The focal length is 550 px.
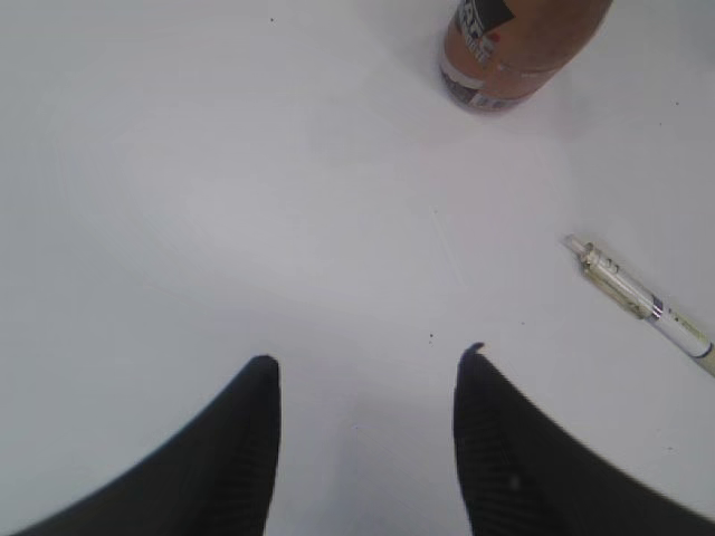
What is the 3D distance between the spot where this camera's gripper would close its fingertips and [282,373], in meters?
0.167

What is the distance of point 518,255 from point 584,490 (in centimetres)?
23.6

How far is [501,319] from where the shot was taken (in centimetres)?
29.3

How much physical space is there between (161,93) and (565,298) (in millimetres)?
240

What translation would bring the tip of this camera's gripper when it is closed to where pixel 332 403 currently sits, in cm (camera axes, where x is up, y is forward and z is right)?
(-4.7, 16.0, -1.5)

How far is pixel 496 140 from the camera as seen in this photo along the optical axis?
302 mm

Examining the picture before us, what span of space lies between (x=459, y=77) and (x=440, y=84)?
0.026 meters

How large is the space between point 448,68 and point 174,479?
0.252 m

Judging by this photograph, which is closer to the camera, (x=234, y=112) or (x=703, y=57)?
(x=234, y=112)

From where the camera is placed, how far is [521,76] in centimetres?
24.9

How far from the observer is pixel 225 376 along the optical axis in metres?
0.277

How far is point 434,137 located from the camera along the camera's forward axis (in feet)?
0.980

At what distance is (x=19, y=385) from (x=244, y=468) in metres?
0.234

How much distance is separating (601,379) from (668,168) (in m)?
0.124

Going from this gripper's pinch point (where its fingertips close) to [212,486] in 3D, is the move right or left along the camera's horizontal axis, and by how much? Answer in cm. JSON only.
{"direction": "left", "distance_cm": 2.1}

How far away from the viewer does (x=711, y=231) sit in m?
0.309

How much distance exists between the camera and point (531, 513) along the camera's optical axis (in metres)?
0.074

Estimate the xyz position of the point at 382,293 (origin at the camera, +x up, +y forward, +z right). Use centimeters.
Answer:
(-2.3, 28.8, 1.3)

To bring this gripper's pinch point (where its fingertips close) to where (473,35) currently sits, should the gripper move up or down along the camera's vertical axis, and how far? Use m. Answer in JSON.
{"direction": "up", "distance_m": 0.127}

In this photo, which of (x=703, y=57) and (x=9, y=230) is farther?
(x=703, y=57)

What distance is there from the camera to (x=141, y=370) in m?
0.274

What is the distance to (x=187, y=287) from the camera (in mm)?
279

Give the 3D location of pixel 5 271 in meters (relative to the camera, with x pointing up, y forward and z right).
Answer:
(-0.011, 0.272, -0.173)

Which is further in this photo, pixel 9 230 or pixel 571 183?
pixel 571 183

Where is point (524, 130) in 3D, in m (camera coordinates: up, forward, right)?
(0.066, 0.304, 0.092)
